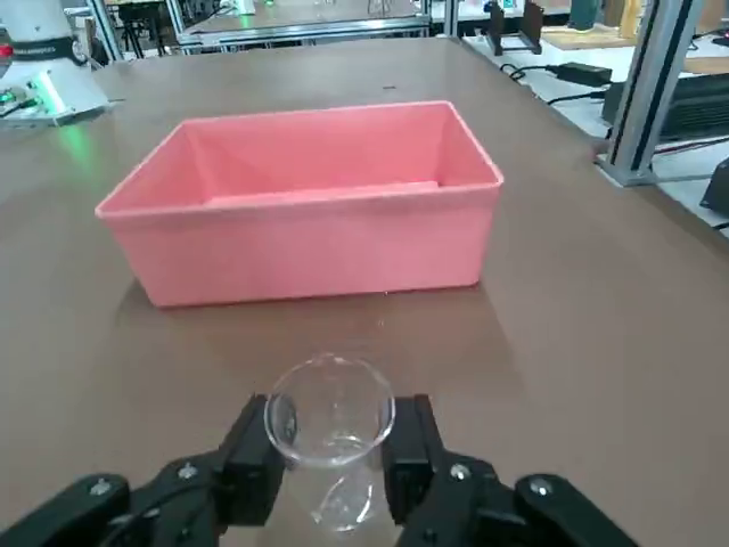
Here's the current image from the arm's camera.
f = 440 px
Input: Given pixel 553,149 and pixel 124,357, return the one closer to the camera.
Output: pixel 124,357
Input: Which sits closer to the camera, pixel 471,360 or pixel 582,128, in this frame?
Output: pixel 471,360
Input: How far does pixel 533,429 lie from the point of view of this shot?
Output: 28.1 centimetres
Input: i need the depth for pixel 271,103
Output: 95.3 centimetres
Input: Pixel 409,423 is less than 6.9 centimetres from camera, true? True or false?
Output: false
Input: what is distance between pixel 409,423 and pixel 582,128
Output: 74.4 centimetres
